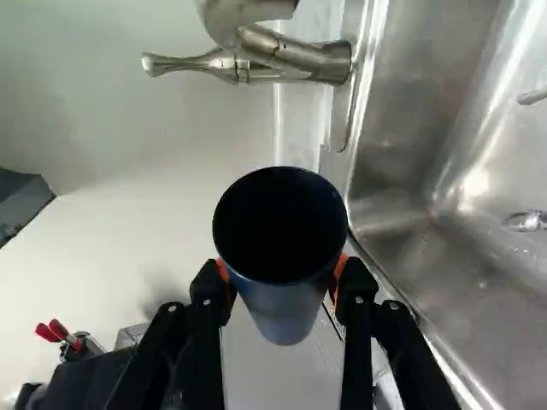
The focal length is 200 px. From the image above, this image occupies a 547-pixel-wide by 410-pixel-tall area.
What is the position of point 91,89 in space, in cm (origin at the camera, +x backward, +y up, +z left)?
(-31.0, 19.4, 29.5)

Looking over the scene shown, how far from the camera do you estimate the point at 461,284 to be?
0.281 metres

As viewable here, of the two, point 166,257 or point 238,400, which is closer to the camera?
point 238,400

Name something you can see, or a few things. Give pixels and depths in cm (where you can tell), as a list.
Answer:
- dark blue cup (286, 303)
- faucet (299, 60): 24.0 cm

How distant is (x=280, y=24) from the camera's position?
318 mm

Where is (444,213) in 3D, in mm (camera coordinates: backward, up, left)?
(-383, -1, -311)

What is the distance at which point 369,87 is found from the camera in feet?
0.917

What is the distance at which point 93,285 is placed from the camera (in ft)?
1.667

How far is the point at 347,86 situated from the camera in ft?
0.979

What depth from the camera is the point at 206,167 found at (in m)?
0.431

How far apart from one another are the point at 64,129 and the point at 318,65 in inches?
16.24

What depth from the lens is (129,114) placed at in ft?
1.125

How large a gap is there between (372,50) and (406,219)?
0.912ft

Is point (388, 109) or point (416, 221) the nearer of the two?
point (388, 109)

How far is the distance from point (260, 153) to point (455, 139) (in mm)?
360

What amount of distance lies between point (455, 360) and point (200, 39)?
55.6 cm

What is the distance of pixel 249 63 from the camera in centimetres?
25.0

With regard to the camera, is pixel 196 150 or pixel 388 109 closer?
pixel 388 109
